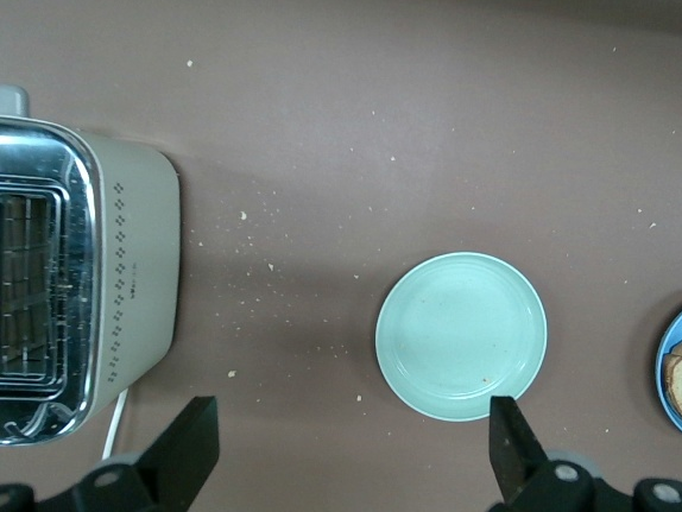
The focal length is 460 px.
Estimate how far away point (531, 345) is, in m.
0.54
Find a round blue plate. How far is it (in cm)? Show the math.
Pixel: (460, 336)
Edge pixels: (386, 379), (535, 291)
Size in the image = sqrt((535 - 386)^2 + (379 - 291)^2) = 173 px
Physical size ≈ 19.9 cm
Distance = focal length * physical size / size in the image = 460 * 19.9 / 173 = 52.9 cm
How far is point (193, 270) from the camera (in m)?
0.52
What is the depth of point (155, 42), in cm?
50.0
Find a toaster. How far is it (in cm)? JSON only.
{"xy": [88, 200], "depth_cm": 33.5}
